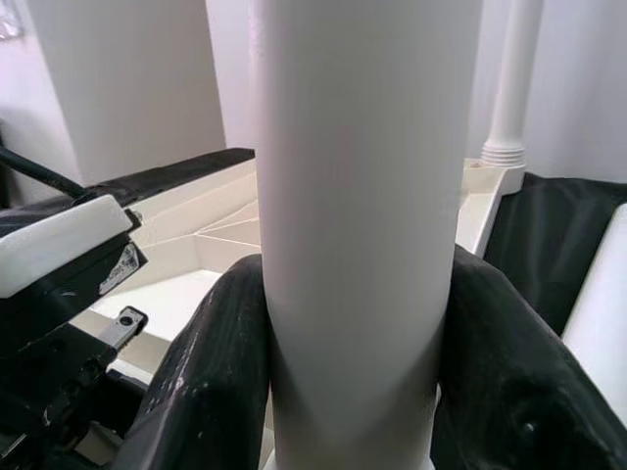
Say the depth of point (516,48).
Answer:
47.2 cm.
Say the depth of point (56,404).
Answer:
12.9 cm.
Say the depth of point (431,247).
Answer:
6.1 cm.
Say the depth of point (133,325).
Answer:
16.8 cm.
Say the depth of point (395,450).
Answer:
7.1 cm.
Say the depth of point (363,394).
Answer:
6.6 cm.
